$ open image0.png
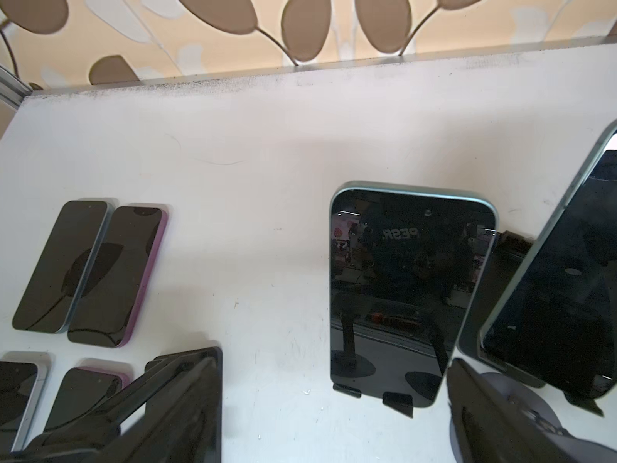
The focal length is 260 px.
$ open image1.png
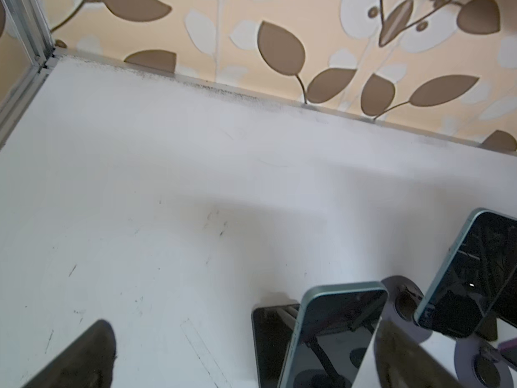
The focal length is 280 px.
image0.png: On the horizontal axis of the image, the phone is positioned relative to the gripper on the left.
